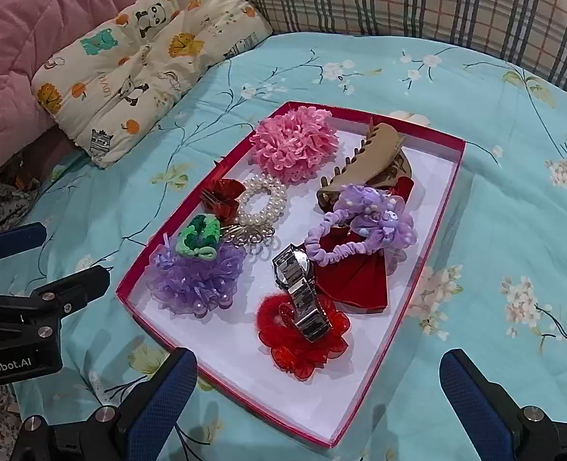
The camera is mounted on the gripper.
From the camera, the spot at pixel x=457, y=73 is more distant than the red scrunchie located at x=276, y=345 by 121 mm.
The spot at pixel x=521, y=256 lies at roughly 193 mm from the camera.
Judging by eye, the teal bedspread located at x=530, y=203 is 219 mm from the camera.
The direct distance between the teal bedspread located at x=530, y=203 and the red scrunchie located at x=276, y=345 works out to 267 mm.
